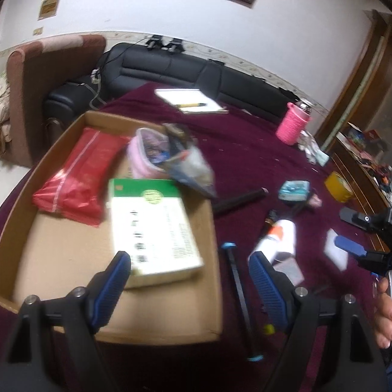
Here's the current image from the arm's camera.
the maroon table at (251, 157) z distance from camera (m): 0.43
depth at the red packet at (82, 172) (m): 0.18
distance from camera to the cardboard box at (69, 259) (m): 0.15
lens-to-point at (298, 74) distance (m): 1.32
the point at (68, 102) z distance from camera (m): 0.86
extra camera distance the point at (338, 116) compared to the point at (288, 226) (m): 1.03
